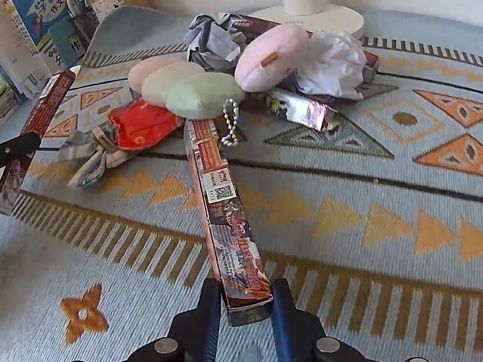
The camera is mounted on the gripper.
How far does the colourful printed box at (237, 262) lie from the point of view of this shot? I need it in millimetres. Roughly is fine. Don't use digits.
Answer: One hundred twenty-two millimetres.
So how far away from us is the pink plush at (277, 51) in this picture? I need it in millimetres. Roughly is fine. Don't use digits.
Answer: One hundred fifty-four millimetres.
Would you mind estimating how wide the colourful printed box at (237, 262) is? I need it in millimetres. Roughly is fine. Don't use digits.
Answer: Twenty millimetres.
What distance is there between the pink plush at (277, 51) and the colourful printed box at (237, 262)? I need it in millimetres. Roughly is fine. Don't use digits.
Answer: One hundred nineteen millimetres.
